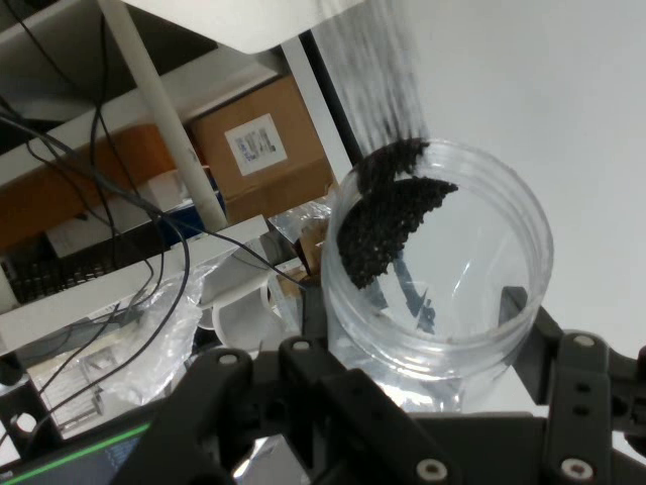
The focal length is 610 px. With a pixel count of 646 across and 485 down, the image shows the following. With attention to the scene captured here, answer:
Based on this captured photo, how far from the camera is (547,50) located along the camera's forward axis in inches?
35.98

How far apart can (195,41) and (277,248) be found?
1.922 meters

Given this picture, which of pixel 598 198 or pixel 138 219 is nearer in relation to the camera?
pixel 598 198

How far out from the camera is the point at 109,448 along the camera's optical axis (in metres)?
0.862

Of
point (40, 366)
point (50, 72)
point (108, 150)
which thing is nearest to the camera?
point (108, 150)

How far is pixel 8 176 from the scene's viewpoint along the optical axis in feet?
3.722

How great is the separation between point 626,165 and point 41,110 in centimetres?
128.0

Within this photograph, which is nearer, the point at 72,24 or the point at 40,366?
the point at 72,24

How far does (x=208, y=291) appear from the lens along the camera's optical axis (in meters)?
2.190

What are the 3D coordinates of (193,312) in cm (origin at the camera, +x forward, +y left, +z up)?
(187.1, 39.9, -21.7)

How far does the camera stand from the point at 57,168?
3.743 feet

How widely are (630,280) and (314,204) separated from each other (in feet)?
1.870

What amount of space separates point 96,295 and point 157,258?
10.5 cm

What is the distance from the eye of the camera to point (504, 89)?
0.944 metres

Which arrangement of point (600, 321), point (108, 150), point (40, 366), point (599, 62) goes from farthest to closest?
point (40, 366), point (108, 150), point (600, 321), point (599, 62)

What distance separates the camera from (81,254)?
120.3 cm

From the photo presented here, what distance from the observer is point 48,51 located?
1.190 metres

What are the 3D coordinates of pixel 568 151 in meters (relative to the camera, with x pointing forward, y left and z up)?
(0.922, -0.367, 0.136)

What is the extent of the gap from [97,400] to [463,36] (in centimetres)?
144.7

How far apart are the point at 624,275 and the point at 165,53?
1003 mm

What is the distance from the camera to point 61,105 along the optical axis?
1.495 metres

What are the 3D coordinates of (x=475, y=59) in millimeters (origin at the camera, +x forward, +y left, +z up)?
(950, -235, 283)
